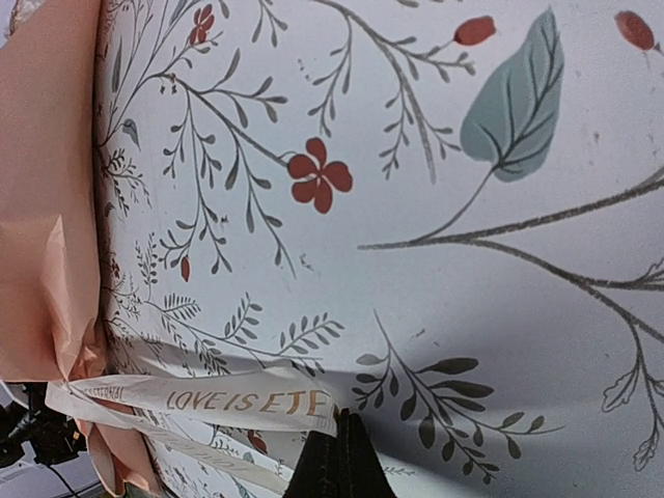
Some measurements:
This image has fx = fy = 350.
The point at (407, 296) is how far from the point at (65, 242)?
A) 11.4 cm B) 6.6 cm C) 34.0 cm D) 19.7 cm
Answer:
D
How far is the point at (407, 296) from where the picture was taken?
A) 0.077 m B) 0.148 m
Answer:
A
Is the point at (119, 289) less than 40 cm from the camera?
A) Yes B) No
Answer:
A
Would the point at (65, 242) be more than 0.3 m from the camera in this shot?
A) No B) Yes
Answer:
A
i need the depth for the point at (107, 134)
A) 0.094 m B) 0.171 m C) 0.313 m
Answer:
B
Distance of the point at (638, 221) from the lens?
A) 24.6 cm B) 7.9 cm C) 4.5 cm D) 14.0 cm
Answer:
C
